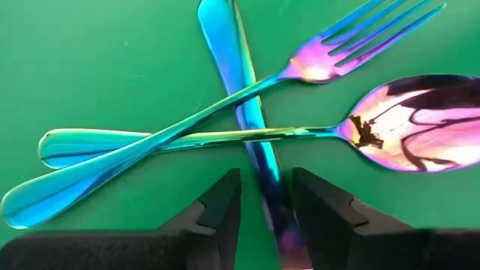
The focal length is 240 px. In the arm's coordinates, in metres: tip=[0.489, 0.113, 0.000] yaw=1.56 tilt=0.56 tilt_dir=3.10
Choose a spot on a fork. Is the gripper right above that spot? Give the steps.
Fork: pixel (226, 101)
Going straight down, the gripper lands at: (265, 177)
Offset right in the picture ~ -0.017 m
Offset up in the picture ~ 0.031 m
Picture right, in the arm's axes = (cos(yaw), sin(yaw)) = (cos(1.56), sin(1.56)) = (0.011, 1.000)
Picture up, in the arm's axes = (-sin(yaw), cos(yaw)) = (-1.000, 0.011)
Move = offset right * picture right + offset up * picture up = -0.017 * (0.011, 1.000) + 0.031 * (-1.000, 0.011) = (-0.031, -0.017) m
Target = tip + move = (0.489, 0.113) + (-0.031, -0.017) = (0.458, 0.096) m
Distance to move = sqrt((-0.031)**2 + (-0.017)**2) = 0.035 m
Lined up (within 0.02 m)? 0.035 >= 0.02, so no
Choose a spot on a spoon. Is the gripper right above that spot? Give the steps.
Spoon: pixel (420, 121)
Going straight down, the gripper lands at: (265, 177)
Offset right in the picture ~ 0.064 m
Offset up in the picture ~ 0.023 m
Picture right, in the arm's axes = (cos(yaw), sin(yaw)) = (cos(1.56), sin(1.56)) = (0.011, 1.000)
Picture up, in the arm's axes = (-sin(yaw), cos(yaw)) = (-1.000, 0.011)
Move = offset right * picture right + offset up * picture up = 0.064 * (0.011, 1.000) + 0.023 * (-1.000, 0.011) = (-0.022, 0.064) m
Target = tip + move = (0.489, 0.113) + (-0.022, 0.064) = (0.467, 0.177) m
Distance to move = sqrt((-0.022)**2 + 0.064**2) = 0.068 m
Lined up (within 0.02 m)? 0.068 >= 0.02, so no
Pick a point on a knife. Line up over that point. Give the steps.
Knife: pixel (244, 112)
Going straight down, the gripper lands at: (265, 177)
Offset right in the picture ~ -0.009 m
Offset up in the picture ~ 0.027 m
Picture right, in the arm's axes = (cos(yaw), sin(yaw)) = (cos(1.56), sin(1.56)) = (0.011, 1.000)
Picture up, in the arm's axes = (-sin(yaw), cos(yaw)) = (-1.000, 0.011)
Move = offset right * picture right + offset up * picture up = -0.009 * (0.011, 1.000) + 0.027 * (-1.000, 0.011) = (-0.027, -0.009) m
Target = tip + move = (0.489, 0.113) + (-0.027, -0.009) = (0.462, 0.104) m
Distance to move = sqrt((-0.027)**2 + (-0.009)**2) = 0.028 m
Already lined up (within 0.02 m)? 0.028 >= 0.02, so no
